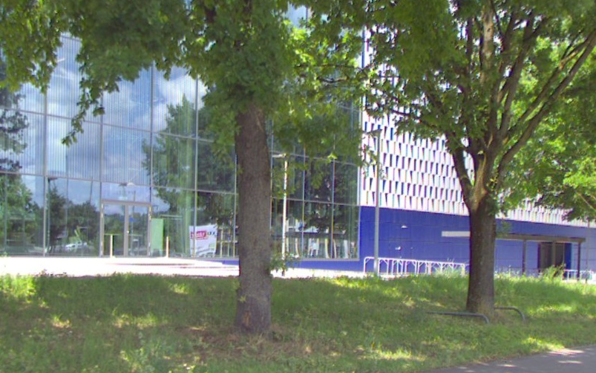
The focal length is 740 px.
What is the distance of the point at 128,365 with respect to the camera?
7741mm

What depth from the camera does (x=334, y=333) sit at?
12437 mm

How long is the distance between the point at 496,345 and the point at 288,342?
3.28 meters

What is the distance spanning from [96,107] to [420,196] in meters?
40.3

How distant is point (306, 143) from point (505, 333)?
5.26m

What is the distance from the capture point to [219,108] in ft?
28.0

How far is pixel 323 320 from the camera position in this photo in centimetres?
1318

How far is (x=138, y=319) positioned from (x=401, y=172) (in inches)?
1439

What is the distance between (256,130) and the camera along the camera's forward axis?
1111 centimetres

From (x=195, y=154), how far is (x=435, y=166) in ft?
71.1

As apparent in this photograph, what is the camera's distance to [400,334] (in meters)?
13.1

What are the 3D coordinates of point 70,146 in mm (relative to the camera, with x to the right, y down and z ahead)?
(-3043, -543, 9632)

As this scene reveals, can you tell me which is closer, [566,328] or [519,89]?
[566,328]

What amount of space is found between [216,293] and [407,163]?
33.4 meters

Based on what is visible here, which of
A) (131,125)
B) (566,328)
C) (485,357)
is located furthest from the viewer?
(131,125)

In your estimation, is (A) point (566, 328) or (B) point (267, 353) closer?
(B) point (267, 353)

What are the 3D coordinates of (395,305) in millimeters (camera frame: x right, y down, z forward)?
(2162, 2615, 17216)

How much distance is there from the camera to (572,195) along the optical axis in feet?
135

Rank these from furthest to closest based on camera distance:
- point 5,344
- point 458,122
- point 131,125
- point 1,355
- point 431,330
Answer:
point 131,125, point 458,122, point 431,330, point 5,344, point 1,355

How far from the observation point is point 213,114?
328 inches

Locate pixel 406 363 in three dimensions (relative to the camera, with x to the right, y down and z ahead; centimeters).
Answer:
(134, 215, 953)

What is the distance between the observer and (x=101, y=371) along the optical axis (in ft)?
24.5

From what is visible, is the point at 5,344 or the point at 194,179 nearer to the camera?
the point at 5,344
